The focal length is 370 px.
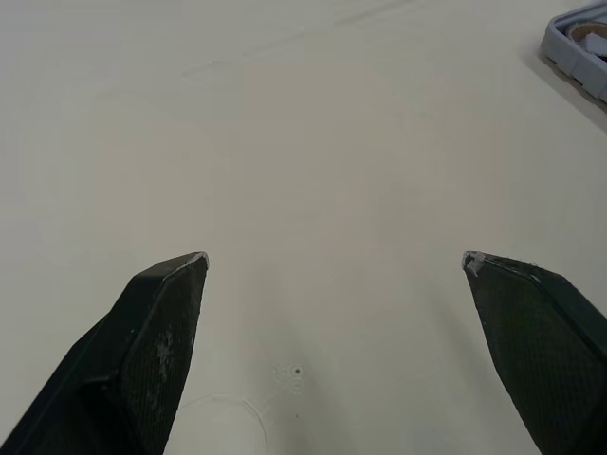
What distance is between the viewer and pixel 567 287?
0.230ft

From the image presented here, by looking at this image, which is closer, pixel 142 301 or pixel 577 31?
pixel 142 301

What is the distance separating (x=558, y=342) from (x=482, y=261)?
3.0 cm

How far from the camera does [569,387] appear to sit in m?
0.063

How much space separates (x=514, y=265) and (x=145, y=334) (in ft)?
0.251

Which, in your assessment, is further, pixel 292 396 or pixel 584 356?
pixel 292 396

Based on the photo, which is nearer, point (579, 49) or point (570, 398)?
point (570, 398)

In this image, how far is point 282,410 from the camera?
15.5 cm

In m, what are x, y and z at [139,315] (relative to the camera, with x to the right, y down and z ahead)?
(-0.029, 0.015, 0.064)

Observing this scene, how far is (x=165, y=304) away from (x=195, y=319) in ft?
0.073

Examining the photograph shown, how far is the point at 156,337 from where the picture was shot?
0.066 meters

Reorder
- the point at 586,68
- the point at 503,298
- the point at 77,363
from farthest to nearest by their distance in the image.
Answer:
1. the point at 586,68
2. the point at 503,298
3. the point at 77,363

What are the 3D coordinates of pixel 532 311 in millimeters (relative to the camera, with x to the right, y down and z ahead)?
(44, 16, 72)

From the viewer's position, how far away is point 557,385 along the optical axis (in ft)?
0.216

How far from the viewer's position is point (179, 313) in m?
0.078

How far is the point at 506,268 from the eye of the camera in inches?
3.22

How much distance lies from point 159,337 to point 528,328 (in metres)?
0.071

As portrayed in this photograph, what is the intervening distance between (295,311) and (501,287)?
0.344 ft

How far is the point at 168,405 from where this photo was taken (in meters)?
0.071

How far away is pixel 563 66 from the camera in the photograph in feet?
0.847

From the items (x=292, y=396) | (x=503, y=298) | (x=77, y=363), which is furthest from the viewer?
(x=292, y=396)

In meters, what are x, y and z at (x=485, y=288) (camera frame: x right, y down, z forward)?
(0.044, 0.015, 0.091)

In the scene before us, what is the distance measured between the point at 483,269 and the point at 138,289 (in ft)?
0.258
